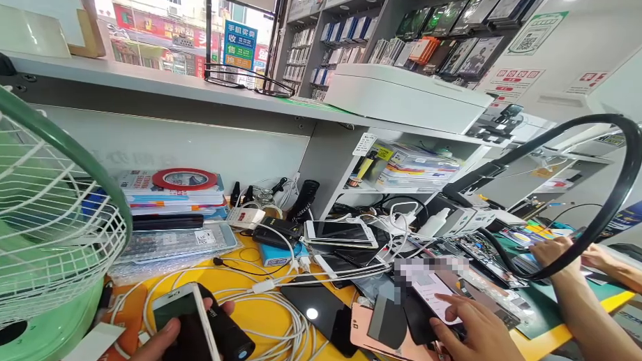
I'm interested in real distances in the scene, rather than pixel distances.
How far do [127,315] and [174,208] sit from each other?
238mm

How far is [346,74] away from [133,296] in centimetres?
56.1

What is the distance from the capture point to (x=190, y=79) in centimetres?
33.7

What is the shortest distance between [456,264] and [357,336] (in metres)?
0.346

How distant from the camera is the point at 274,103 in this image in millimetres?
306

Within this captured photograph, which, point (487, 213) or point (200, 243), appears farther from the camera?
point (487, 213)

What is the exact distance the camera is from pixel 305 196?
1.638 ft

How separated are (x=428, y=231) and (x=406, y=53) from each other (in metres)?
1.962

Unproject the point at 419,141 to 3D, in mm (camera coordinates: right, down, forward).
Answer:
(238, -121, 607)

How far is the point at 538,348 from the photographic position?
16.04 inches

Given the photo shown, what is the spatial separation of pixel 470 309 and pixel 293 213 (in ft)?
1.230

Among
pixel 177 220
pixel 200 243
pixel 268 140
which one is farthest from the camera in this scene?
pixel 268 140

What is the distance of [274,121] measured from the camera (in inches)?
19.58

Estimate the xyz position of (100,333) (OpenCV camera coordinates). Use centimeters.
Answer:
(-26.7, 24.5, 20.9)

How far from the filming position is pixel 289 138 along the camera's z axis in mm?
546

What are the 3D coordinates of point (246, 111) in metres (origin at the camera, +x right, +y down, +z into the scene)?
(-0.150, -0.176, 0.456)

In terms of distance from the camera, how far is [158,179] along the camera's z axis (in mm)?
398

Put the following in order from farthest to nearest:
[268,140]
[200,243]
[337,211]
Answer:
[337,211] → [268,140] → [200,243]

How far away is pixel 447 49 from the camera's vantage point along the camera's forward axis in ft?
5.435

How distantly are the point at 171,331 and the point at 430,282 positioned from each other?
42.3 cm

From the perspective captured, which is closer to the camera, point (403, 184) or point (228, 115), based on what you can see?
point (228, 115)

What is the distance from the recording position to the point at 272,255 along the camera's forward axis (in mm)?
389

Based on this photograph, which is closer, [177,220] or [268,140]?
[177,220]
